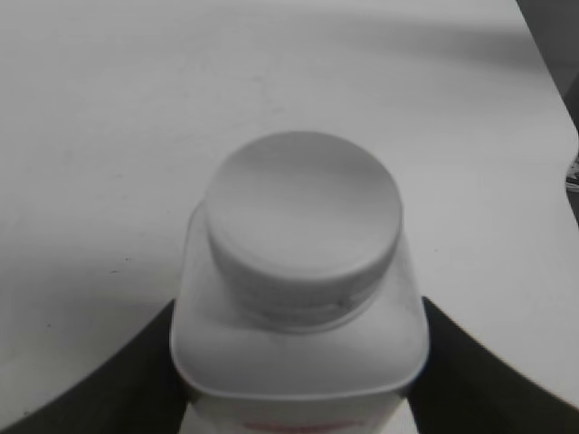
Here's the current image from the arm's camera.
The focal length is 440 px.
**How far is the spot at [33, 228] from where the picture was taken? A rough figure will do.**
20cm.

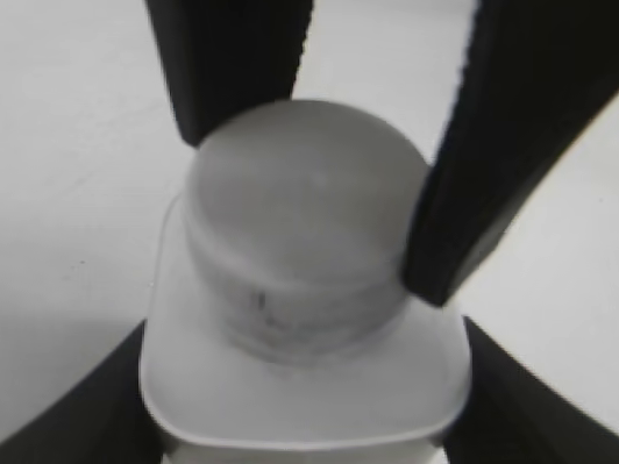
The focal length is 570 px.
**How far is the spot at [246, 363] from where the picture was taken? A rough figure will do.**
9cm.

